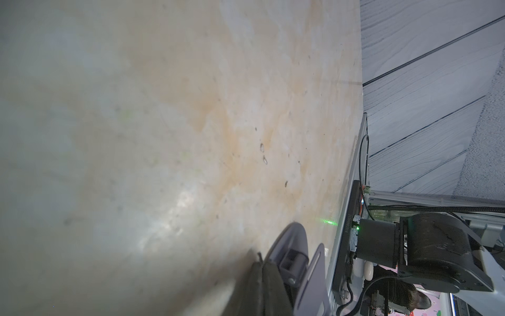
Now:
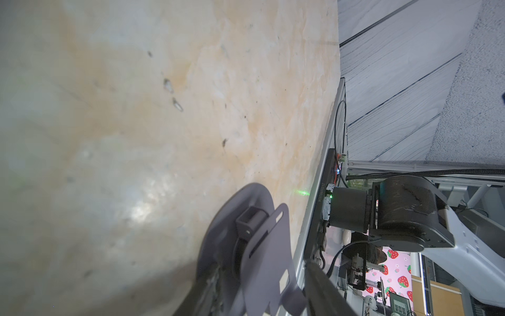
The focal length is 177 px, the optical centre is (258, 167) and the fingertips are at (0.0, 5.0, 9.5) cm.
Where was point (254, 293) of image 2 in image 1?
out of view
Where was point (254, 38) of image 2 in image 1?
[307, 100]
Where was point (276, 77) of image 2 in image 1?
[318, 126]
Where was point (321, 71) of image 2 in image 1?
[349, 112]
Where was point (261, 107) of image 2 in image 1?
[309, 152]
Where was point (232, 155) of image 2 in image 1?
[290, 193]
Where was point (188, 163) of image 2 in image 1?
[266, 201]
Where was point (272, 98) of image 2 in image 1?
[315, 143]
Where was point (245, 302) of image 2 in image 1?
out of view
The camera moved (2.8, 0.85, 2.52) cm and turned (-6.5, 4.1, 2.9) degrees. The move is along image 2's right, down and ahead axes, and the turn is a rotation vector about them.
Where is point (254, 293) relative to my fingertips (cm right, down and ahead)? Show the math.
Same point in image 1: out of view, so can't triangulate
Depth ≈ 10.1 cm
Right of the camera ≈ -0.2 cm
Down from the camera ≈ 6.7 cm
Offset = (right, down, depth) − fingertips = (-0.2, 6.7, 10.1) − (0.0, 5.0, 9.5) = (-0.2, 1.7, 0.6) cm
Would closing now pinch that exact spot? maybe
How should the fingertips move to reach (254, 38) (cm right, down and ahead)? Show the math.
Same point in image 1: (307, 100)
Lens distortion: small
Corrected for the turn = (307, 100) rotated by (6.5, -4.1, -2.9) degrees = (292, 75)
Parallax in x = 292 − 254 = 38 px
Pixels from centre = 292 − 258 = 34 px
Depth = (focal length × move right − pixels from centre × move ahead) ÷ parallax = (177 × 2.8 − 34 × 2.52) ÷ 38 = (495.6 − 85.68) ÷ 38 = 409.92 ÷ 38 = 10.8 cm
Right of the camera ≈ -0.2 cm
Down from the camera ≈ -7.4 cm
Offset = (right, down, depth) − fingertips = (-0.2, -7.4, 10.8) − (0.0, 5.0, 9.5) = (-0.2, -12.4, 1.3) cm
Would closing now pinch that exact spot? no
